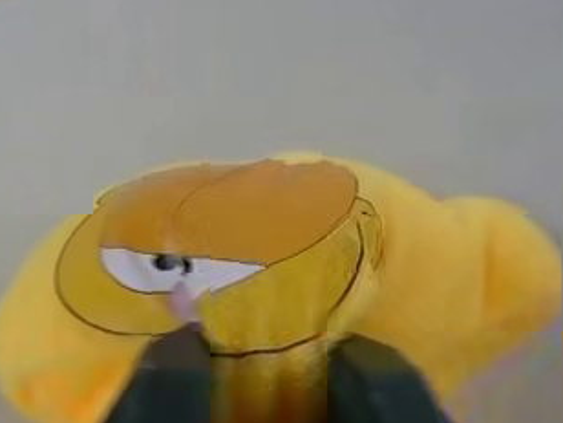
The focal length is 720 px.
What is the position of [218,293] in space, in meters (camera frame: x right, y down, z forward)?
(-0.009, 0.012, 0.101)

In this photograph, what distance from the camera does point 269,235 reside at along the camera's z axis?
4.30 inches

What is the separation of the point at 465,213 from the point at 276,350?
55 millimetres

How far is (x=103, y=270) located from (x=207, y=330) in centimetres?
2.9

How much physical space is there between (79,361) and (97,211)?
30mm

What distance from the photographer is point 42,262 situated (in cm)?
12.7

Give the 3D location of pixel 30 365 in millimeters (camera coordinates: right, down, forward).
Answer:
(-42, 26, 117)

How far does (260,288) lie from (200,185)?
0.096 ft

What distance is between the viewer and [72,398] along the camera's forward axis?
0.108m

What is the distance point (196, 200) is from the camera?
0.120 meters

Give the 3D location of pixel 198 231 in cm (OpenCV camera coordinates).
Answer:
(-1.3, 0.3, 11.3)

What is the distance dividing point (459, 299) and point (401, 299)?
1.3 cm

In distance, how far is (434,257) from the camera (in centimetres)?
11.5

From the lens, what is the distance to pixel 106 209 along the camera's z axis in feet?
0.418

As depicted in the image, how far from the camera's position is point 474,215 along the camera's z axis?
0.134 m

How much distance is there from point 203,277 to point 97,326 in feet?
0.064

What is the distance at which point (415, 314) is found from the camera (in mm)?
107

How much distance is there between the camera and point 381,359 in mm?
83
